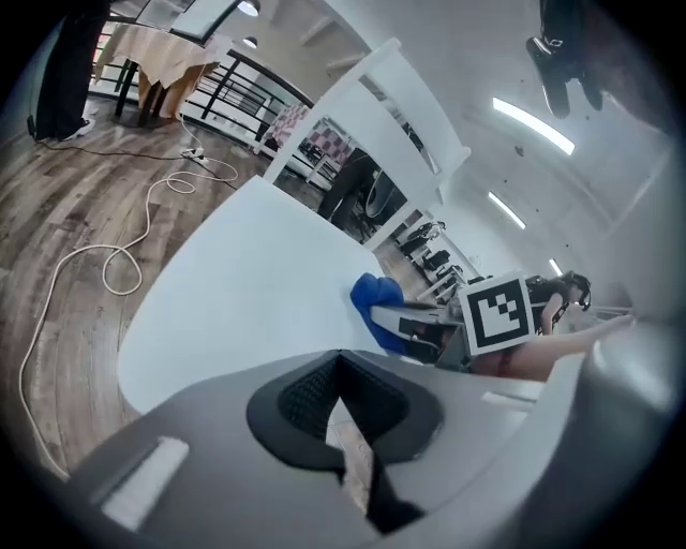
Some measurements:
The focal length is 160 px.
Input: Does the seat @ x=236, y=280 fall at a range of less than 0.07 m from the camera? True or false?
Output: false
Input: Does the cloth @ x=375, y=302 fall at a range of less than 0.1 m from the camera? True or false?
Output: false
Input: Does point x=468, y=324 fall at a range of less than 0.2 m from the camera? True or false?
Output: true
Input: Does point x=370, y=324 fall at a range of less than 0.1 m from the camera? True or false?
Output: false
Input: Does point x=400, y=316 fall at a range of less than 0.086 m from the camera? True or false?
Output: false
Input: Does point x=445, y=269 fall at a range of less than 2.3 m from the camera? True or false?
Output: false
